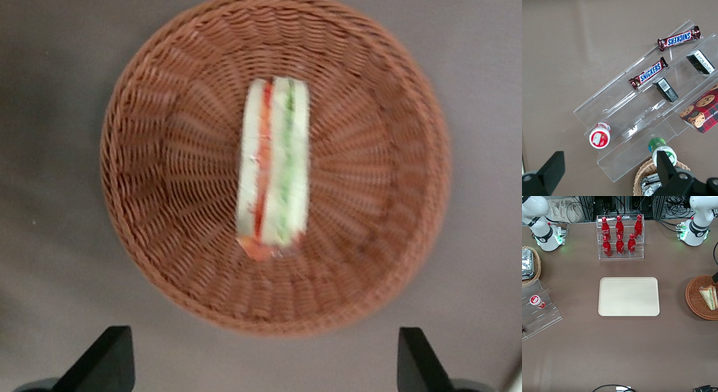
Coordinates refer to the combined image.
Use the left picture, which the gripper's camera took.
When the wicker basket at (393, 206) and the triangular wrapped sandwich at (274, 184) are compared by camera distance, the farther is the wicker basket.
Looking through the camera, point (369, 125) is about 397 millimetres away.
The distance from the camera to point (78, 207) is 477 millimetres.
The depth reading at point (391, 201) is 404 millimetres.
